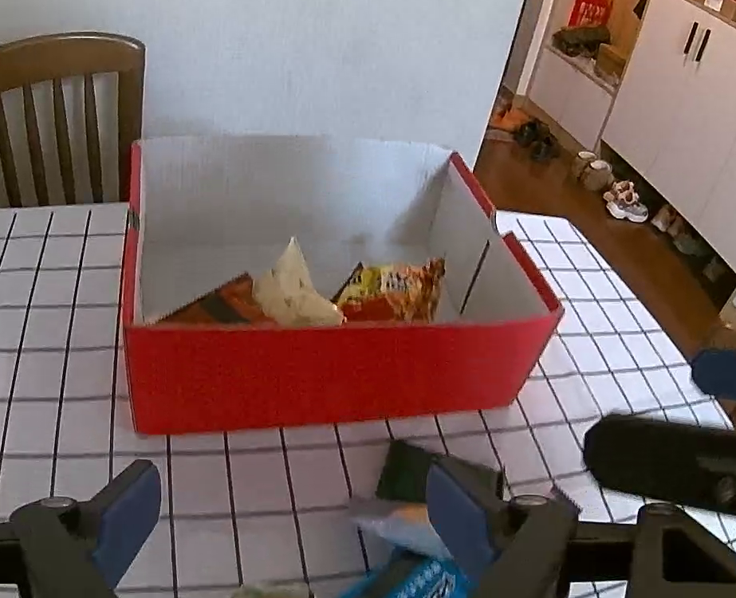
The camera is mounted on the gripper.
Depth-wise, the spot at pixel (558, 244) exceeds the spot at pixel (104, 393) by 27.3 cm.
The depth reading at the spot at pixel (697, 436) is 11.8 cm.
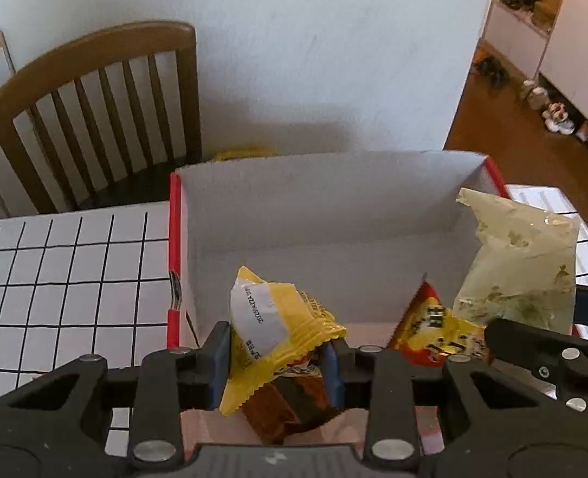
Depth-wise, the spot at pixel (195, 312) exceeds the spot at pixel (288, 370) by 21.3 cm.
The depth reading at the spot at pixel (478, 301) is 15.2 cm.
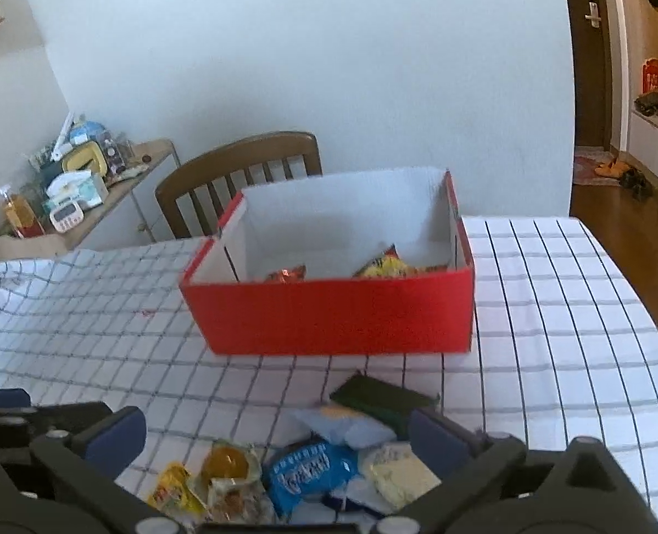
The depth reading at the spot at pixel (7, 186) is 73.1 cm.
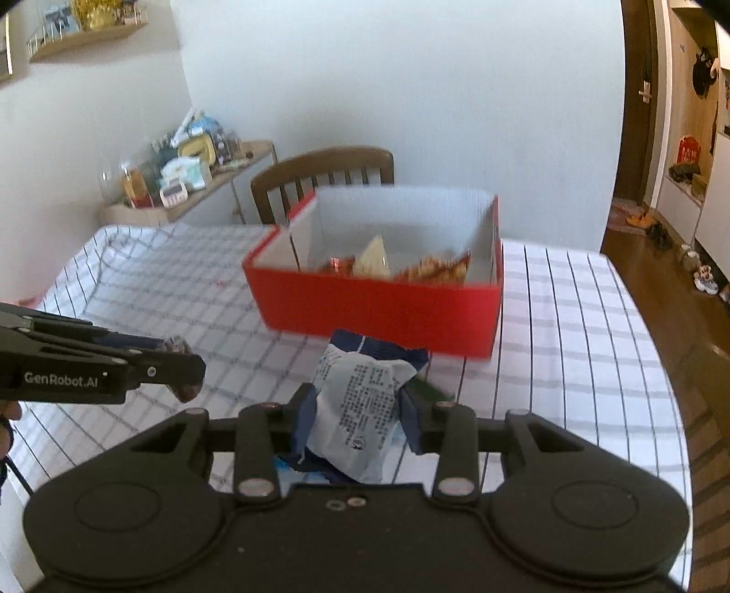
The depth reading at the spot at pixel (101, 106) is 70.6 cm.
